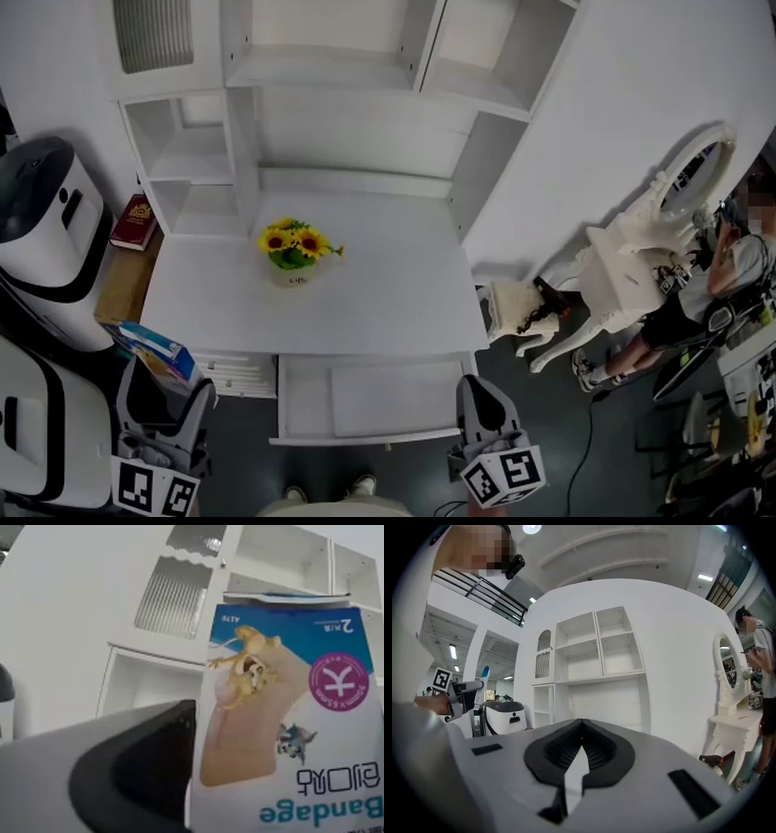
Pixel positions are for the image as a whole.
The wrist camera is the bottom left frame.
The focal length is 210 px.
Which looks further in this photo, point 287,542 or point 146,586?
point 287,542

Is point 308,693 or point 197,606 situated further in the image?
point 197,606

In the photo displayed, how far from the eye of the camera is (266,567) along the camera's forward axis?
33.81 inches

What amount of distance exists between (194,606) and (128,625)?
0.654ft

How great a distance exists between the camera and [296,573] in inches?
33.31

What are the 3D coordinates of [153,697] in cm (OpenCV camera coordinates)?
(-15.2, 7.4, 91.7)

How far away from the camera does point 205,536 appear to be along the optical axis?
2.067ft

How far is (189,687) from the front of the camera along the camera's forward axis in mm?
889

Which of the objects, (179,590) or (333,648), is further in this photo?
(179,590)

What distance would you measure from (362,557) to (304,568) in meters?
0.310

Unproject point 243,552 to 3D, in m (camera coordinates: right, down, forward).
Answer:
(0.206, -0.593, 0.861)

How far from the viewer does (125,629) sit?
63.1 centimetres

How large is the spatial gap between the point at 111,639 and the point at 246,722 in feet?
1.965

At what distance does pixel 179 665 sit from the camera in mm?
625

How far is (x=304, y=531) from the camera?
0.632 meters

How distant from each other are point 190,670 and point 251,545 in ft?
2.227

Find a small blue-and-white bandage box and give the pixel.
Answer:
[290,733]

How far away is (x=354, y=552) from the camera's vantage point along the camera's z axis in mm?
616
